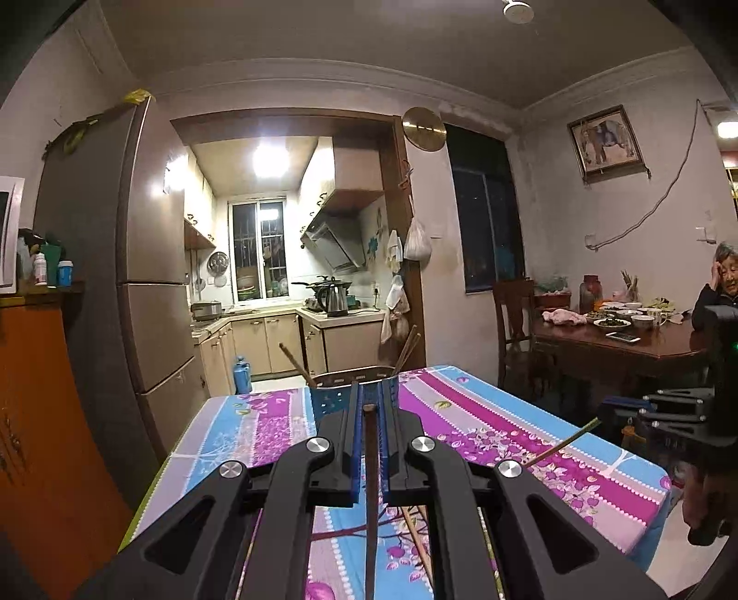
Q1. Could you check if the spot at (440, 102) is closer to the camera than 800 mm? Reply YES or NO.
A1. NO.

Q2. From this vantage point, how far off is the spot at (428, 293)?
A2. The camera is 174.4 cm from the spot at (428, 293).

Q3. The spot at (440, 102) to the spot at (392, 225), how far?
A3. 114.4 cm

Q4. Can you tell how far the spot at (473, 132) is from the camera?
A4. It's about 197.3 cm away.

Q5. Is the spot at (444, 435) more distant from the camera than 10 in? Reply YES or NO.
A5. YES.

